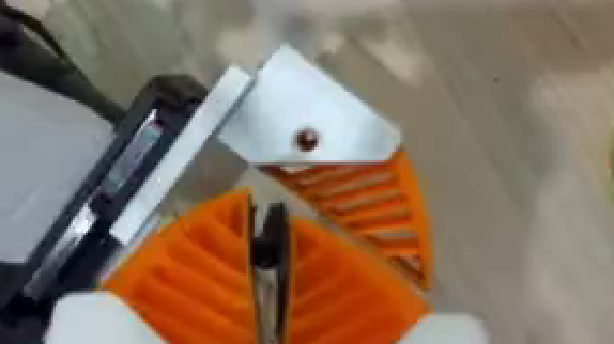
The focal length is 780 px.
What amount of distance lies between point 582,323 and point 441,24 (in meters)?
0.184

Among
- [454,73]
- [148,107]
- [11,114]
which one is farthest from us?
[454,73]

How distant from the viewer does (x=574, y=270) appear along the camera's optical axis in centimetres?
43.7

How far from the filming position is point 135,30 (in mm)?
445

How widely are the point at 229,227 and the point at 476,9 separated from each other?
28.2cm

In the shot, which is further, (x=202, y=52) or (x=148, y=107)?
(x=202, y=52)

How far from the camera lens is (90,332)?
5.67 inches

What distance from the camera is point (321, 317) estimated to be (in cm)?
15.8

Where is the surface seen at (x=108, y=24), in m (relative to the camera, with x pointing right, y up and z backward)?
(-0.115, 0.085, -0.447)

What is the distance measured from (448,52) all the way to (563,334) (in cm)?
17.1

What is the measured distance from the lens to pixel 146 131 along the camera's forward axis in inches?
9.96

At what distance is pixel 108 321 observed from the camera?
14.7 centimetres

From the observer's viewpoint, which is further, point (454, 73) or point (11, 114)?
point (454, 73)

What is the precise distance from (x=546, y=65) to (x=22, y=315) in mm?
290

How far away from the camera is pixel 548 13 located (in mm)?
413

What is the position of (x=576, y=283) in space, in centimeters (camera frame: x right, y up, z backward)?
(14.8, -6.1, -43.9)

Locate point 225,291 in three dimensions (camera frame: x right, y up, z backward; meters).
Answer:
(-0.017, -0.025, -0.163)

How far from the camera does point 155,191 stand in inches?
10.02

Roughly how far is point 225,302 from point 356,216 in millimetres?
121

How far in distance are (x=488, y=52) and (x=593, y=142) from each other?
0.240 feet

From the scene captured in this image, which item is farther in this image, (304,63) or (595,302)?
(595,302)

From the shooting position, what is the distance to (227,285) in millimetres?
163

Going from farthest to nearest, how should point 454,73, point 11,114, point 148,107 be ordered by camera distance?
point 454,73
point 148,107
point 11,114
